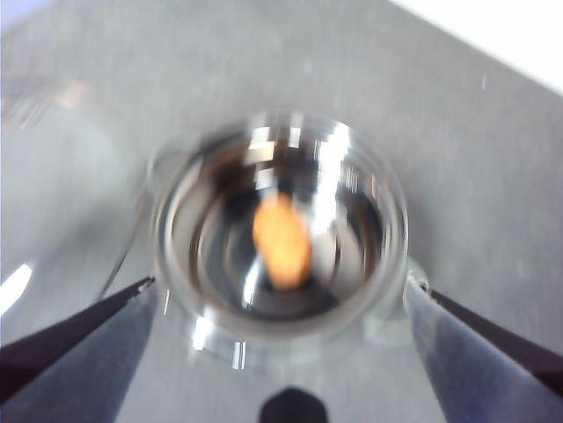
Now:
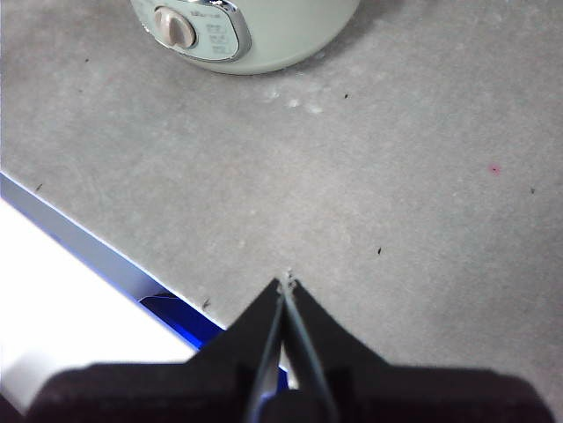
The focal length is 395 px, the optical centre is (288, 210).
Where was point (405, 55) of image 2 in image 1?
[411, 364]
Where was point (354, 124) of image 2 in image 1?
out of view
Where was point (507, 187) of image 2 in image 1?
out of view
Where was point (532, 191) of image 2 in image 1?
out of view
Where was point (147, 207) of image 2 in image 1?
out of view
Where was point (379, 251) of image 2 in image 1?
out of view
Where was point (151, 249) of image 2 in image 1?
out of view
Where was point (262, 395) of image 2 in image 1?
on the gripper
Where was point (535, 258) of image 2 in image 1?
out of view
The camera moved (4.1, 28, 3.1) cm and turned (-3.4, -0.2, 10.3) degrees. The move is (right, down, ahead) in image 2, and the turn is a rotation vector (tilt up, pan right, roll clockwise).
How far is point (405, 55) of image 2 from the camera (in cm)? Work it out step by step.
In image 1: (411, 364)
Lens distortion: small
Corrected for the turn = (411, 364) rotated by (3.4, 0.2, -10.3) degrees = (433, 314)
Shift in y = 314 - 55 = 259 px
Pixels from centre = 314 - 210 = 104 px
Depth = (focal length · move down - pixels from centre · move ahead) / shift = (395 · 28 - 104 · 3.1) / 259 = (11060 - 322.4) / 259 = 10737.6 / 259 = 41.5 cm
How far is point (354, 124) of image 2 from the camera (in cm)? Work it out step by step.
In image 1: out of view, so can't triangulate
Depth ≈ 39.9 cm
